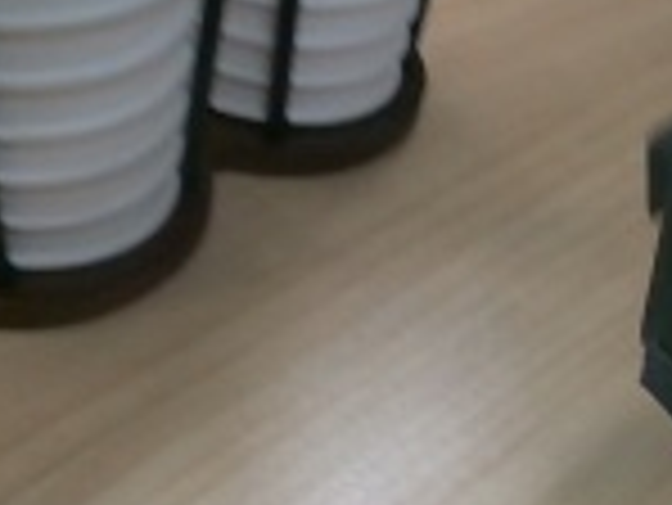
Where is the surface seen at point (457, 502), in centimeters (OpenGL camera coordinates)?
(2.7, -5.9, -23.9)

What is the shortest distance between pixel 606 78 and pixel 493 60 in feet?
0.141

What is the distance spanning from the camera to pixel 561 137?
35.4 centimetres

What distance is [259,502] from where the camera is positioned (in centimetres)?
22.8

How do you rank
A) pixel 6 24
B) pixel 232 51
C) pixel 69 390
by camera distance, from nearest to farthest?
pixel 6 24 → pixel 69 390 → pixel 232 51

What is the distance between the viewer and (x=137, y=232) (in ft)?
0.851

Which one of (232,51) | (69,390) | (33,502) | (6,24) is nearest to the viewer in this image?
(6,24)

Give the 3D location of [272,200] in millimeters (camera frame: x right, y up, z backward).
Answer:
(-20, 16, -304)

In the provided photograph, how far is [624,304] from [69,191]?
0.163m

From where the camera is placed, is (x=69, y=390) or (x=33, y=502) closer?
(x=33, y=502)

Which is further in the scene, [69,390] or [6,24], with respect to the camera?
[69,390]

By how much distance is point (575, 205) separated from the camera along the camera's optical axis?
327mm

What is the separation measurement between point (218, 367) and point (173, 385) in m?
0.013

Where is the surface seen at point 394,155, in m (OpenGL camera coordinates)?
(0.018, 0.033, -0.330)

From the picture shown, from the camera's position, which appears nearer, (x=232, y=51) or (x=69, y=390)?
(x=69, y=390)

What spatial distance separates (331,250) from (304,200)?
2.2cm

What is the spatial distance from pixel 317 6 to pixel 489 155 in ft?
0.291

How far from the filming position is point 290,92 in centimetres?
30.0

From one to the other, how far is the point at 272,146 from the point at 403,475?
0.372 ft

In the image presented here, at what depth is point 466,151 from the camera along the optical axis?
0.340 m

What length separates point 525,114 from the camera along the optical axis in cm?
36.0

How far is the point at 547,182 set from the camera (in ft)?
1.093

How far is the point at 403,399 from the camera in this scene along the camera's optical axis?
0.258 metres
